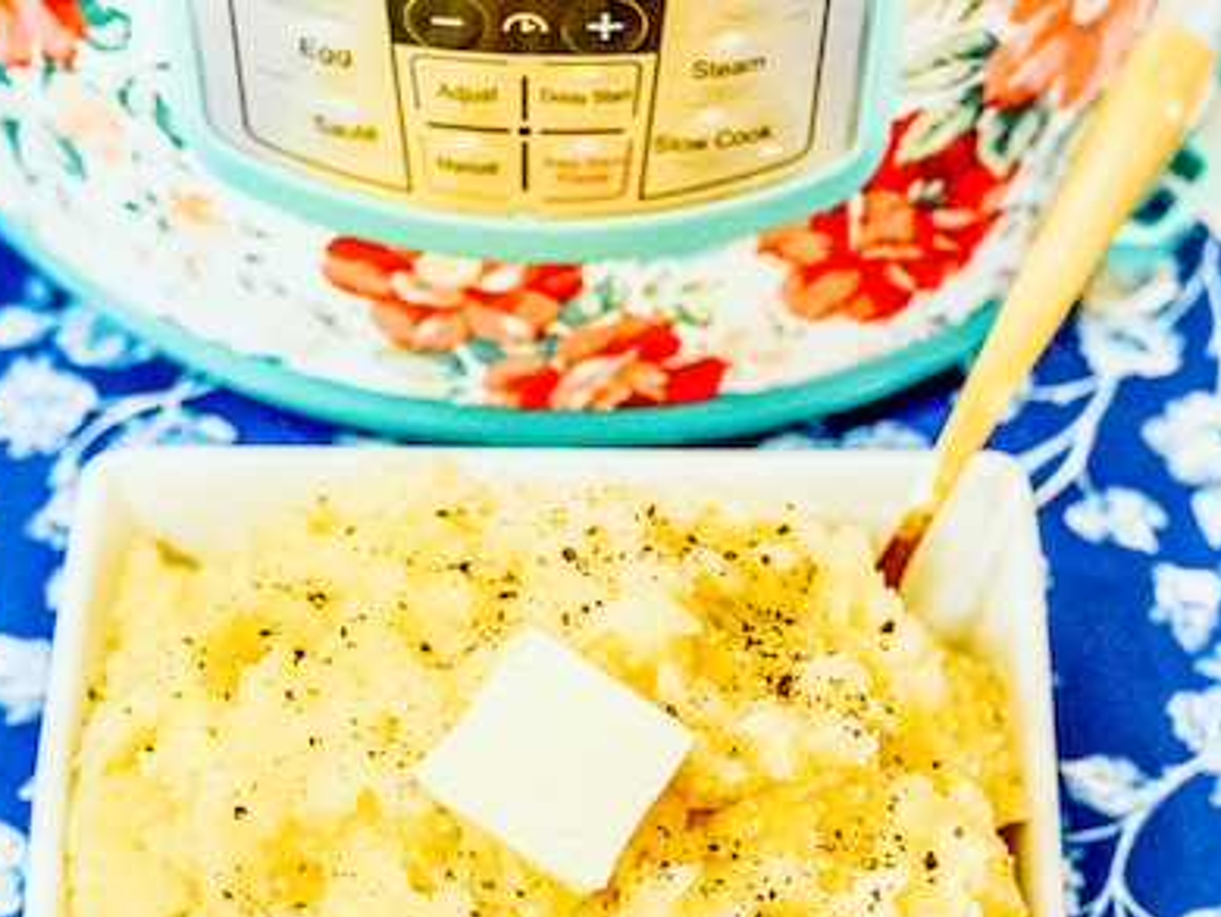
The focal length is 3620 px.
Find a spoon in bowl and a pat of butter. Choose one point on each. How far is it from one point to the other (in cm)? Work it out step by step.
Spoon in bowl: pixel (1062, 251), depth ≈ 54.9 cm
Pat of butter: pixel (555, 758), depth ≈ 51.6 cm
Offset across the image ≈ 10.8 cm
Depth offset = 54.9 - 51.6 = 3.3 cm
Straight-line distance = √(offset across the image² + depth offset²) = √(10.8² + 3.3²) = 11.3 cm
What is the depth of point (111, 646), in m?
0.585
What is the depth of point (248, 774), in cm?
53.8
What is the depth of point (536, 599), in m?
0.548
